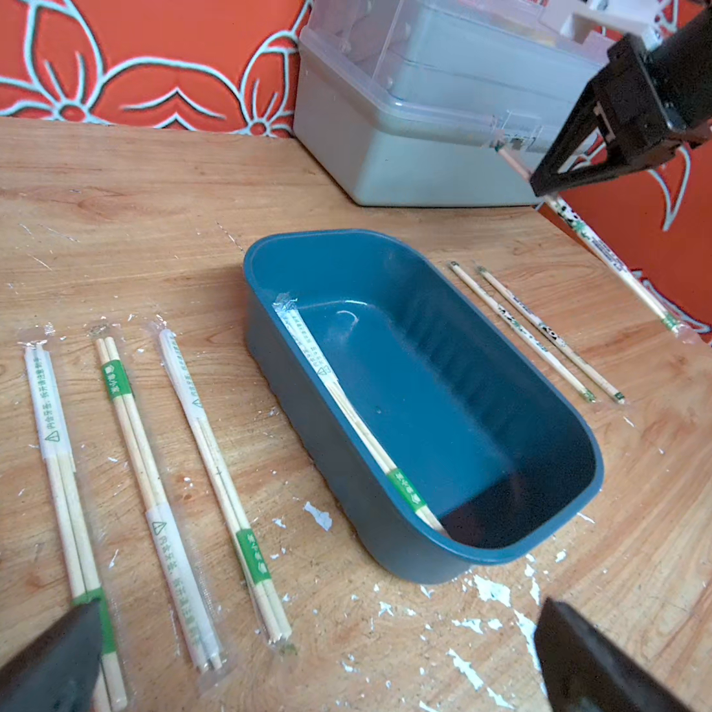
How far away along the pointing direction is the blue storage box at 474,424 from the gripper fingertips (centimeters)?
About 21.7 centimeters.
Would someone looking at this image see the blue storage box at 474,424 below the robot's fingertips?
No.
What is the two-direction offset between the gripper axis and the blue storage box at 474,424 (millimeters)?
It's 122 millimeters to the right and 91 millimeters down.
